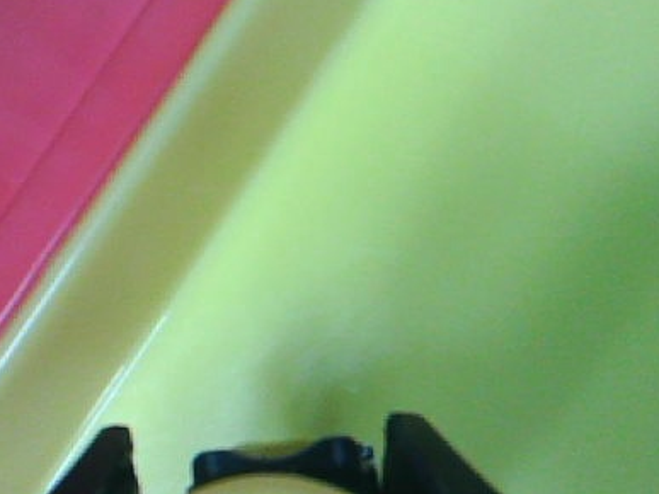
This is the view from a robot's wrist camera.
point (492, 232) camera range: 7.2in.
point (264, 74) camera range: 7.1in.
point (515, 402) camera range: 7.0in.
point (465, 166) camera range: 7.3in.
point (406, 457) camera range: 4.0in.
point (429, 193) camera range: 7.3in.
